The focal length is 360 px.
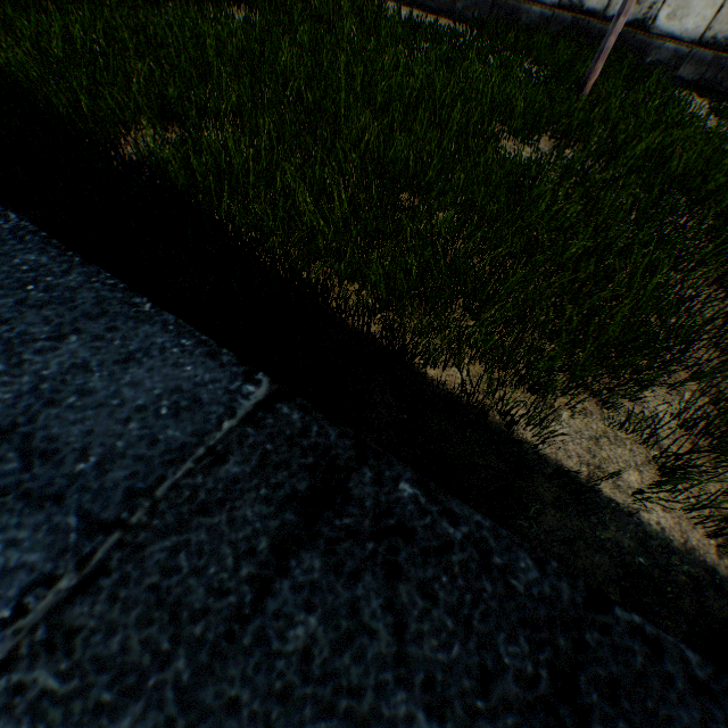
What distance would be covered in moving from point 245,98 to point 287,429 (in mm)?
5929

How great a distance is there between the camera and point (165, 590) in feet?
5.62

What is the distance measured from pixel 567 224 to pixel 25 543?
5576 mm

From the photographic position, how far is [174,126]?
5645mm

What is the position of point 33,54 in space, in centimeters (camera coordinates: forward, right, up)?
(590, -536, 503)

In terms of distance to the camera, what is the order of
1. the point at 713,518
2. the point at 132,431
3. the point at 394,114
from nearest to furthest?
the point at 132,431 < the point at 713,518 < the point at 394,114

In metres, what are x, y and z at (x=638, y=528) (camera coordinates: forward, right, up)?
(2.81, 2.12, -1.27)

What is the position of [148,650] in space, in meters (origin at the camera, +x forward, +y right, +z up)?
(1.59, -0.94, -1.25)

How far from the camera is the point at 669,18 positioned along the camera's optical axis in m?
9.32

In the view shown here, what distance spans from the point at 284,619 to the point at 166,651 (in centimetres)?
51

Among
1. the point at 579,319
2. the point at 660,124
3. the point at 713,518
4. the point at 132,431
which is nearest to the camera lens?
the point at 132,431

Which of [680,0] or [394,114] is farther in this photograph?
[680,0]

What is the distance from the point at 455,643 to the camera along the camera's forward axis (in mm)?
1717

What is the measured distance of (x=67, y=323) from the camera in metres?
2.53

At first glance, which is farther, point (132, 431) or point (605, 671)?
point (132, 431)

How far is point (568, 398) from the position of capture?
11.4ft

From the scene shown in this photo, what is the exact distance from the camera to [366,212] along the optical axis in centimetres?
463

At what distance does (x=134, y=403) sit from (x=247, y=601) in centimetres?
134

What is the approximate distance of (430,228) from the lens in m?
3.99

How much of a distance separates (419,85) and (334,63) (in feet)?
6.33

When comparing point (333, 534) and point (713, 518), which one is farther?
point (713, 518)

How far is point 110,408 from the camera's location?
2.21 m

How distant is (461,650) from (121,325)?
2835mm
